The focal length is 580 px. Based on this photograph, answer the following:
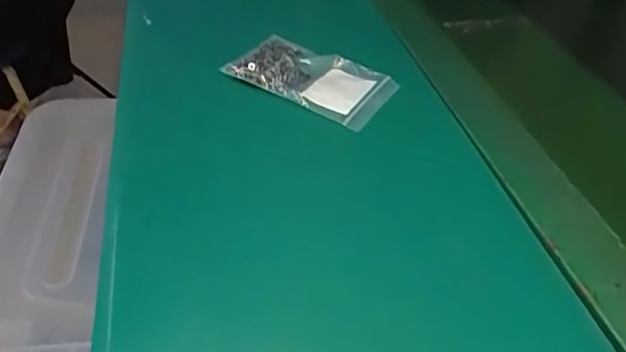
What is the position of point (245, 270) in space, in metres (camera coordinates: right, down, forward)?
(-0.083, 0.116, 0.714)

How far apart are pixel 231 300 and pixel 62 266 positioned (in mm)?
285

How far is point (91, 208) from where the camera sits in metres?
0.933

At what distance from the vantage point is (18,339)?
0.762m

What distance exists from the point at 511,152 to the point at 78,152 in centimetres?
72.4

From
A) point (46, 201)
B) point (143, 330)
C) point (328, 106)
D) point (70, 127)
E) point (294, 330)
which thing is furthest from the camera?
point (70, 127)

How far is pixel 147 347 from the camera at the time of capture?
0.783m

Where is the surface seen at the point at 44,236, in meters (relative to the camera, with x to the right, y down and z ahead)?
(-0.413, 0.093, 0.893)

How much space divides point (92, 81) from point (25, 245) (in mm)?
1023

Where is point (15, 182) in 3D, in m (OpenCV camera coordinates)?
(-0.515, 0.012, 1.006)

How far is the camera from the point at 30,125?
1.111m

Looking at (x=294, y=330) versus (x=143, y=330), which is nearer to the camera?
(x=294, y=330)

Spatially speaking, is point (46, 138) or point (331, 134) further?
point (46, 138)

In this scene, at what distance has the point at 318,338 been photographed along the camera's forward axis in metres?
0.673

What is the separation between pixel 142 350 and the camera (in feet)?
2.574

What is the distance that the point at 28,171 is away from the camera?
102.1 centimetres

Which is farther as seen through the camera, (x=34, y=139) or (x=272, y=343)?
(x=34, y=139)

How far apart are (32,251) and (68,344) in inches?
8.74

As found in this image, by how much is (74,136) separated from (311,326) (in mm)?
616

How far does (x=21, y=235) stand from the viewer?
89.6 cm

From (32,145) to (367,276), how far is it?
75.4 cm

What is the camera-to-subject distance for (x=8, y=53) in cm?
125.3

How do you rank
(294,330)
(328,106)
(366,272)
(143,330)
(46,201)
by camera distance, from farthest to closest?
(46,201)
(143,330)
(294,330)
(366,272)
(328,106)
